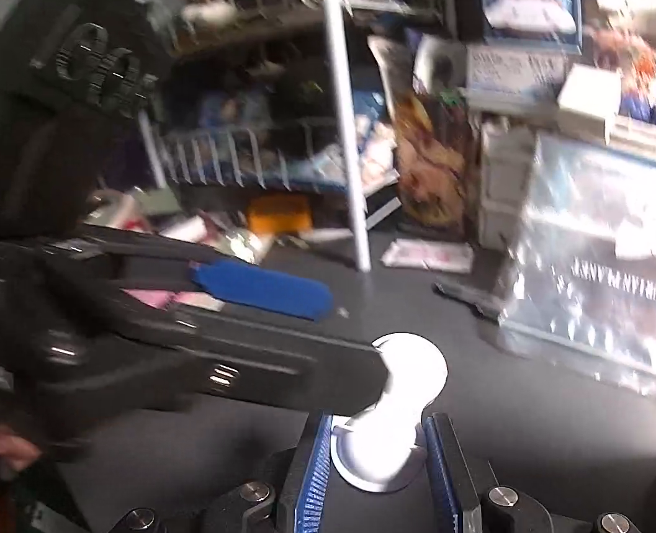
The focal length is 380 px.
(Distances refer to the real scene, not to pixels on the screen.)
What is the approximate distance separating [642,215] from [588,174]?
0.053 metres

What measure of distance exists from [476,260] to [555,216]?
11.4cm

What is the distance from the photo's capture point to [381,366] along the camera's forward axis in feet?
0.312

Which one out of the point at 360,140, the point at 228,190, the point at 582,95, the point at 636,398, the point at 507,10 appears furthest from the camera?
the point at 228,190

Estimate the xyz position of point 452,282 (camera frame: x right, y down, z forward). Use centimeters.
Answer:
(11.2, 1.3, 33.2)

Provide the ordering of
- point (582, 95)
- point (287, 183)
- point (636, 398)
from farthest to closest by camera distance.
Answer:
point (287, 183)
point (582, 95)
point (636, 398)

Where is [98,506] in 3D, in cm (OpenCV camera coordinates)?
(-17.0, 15.7, 19.4)

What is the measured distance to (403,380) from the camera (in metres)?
0.122

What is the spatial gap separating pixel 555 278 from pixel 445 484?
22.5 centimetres

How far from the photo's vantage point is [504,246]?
36.0 centimetres

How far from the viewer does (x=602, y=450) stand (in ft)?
0.547

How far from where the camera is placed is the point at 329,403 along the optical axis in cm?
9.2

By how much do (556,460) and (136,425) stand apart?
0.976 feet

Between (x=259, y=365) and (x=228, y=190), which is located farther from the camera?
(x=228, y=190)

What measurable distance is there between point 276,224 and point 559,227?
0.311 m

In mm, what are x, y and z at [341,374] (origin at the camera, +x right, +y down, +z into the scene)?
(3, 26, 91)

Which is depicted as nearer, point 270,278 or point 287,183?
point 270,278

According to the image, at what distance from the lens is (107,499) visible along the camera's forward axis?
198mm

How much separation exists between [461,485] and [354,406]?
35 millimetres

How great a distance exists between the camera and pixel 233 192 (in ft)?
1.679

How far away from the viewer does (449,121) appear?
33.6 cm

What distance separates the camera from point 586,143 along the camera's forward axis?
238 mm

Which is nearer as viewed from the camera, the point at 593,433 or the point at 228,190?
the point at 593,433
